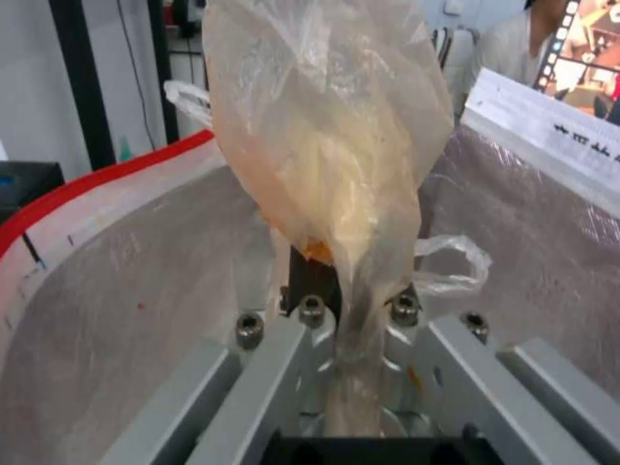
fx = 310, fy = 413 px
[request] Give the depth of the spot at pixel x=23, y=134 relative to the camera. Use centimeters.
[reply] 62.3 centimeters
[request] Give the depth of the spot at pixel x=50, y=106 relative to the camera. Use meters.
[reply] 0.683 meters
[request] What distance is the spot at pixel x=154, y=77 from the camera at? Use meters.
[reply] 1.227 meters
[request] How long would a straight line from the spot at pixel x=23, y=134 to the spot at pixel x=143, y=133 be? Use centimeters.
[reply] 57.3 centimeters
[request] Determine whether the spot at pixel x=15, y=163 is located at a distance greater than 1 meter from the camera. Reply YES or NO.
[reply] NO
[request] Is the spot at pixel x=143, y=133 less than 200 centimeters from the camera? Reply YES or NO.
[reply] YES
